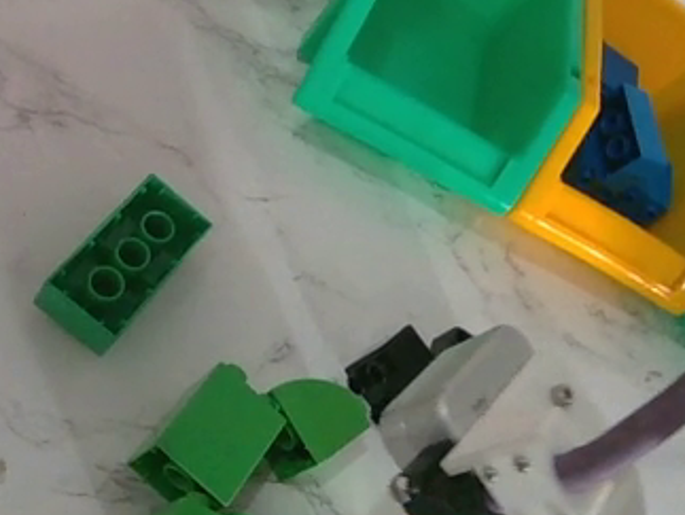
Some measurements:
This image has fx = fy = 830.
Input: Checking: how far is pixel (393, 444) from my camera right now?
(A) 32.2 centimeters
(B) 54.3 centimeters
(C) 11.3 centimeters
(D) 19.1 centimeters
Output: (D)
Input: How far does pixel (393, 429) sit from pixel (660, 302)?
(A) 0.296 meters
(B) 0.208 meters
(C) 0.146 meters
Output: (A)
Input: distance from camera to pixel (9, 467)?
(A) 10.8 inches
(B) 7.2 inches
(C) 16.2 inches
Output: (A)
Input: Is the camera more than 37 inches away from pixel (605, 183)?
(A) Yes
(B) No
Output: (B)
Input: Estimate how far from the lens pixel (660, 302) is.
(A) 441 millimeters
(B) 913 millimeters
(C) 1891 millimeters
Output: (A)
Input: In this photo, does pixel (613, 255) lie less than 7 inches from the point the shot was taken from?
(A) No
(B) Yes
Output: (A)
